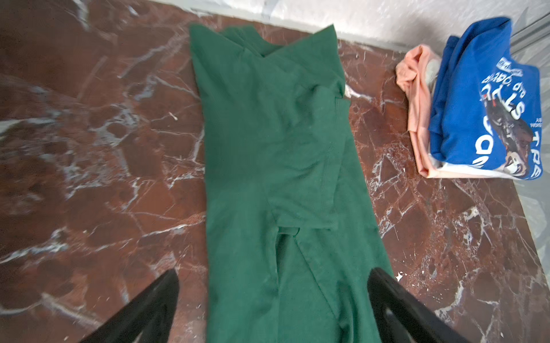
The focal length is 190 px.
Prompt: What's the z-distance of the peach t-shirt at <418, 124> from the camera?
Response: The peach t-shirt at <418, 124> appears at a camera distance of 35.5 cm.

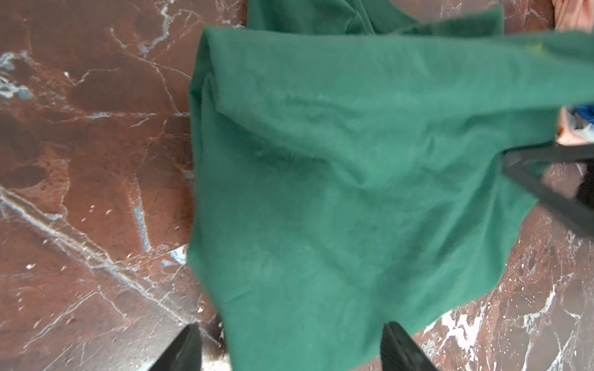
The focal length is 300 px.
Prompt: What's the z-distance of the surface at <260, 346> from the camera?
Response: The surface at <260, 346> appears at a camera distance of 18.2 cm.

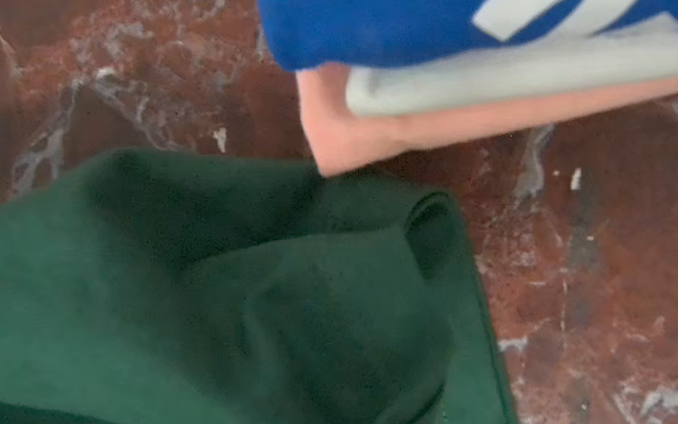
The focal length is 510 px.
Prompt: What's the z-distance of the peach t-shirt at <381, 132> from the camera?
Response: The peach t-shirt at <381, 132> appears at a camera distance of 12.3 cm.

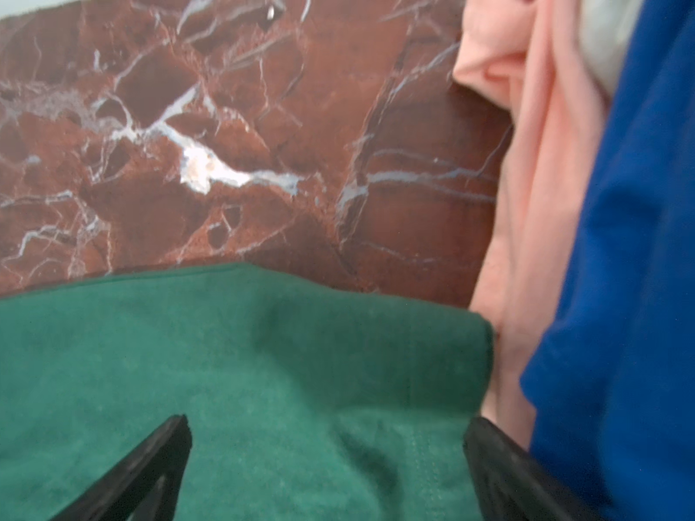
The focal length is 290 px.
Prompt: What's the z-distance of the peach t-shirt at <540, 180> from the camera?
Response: The peach t-shirt at <540, 180> appears at a camera distance of 9.8 cm.

